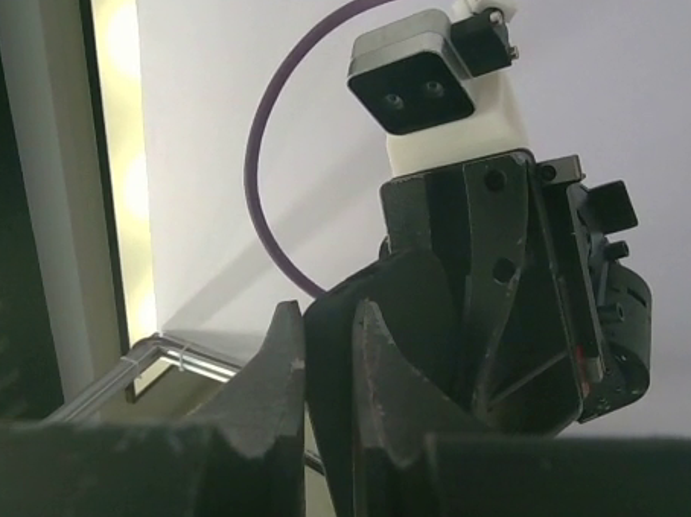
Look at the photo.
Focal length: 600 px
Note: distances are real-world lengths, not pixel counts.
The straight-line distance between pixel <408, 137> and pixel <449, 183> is 3.3 cm.
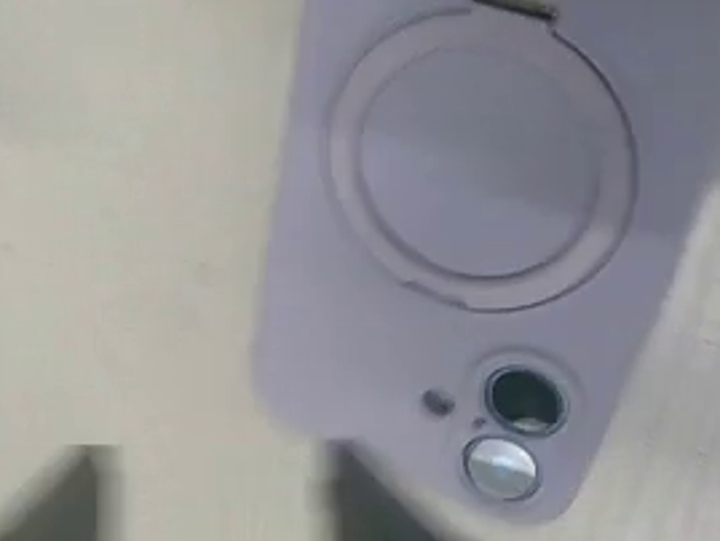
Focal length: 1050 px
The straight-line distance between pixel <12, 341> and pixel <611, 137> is 17.6 cm.
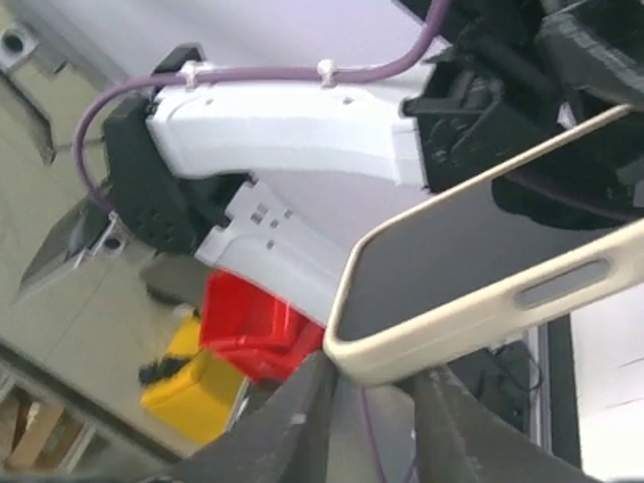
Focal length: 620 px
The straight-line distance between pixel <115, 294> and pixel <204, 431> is 74.9 cm.
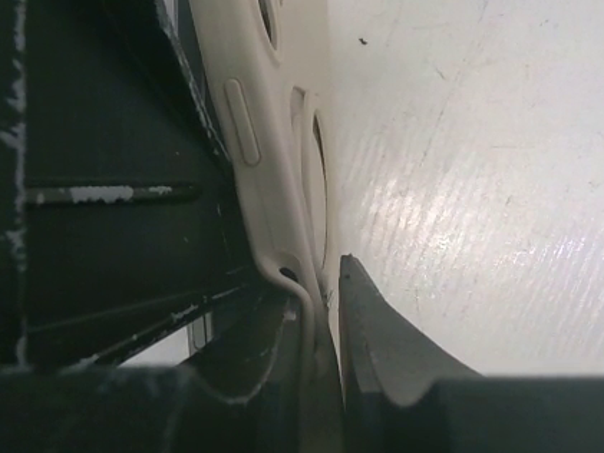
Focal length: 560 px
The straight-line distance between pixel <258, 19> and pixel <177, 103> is 3.1 cm.
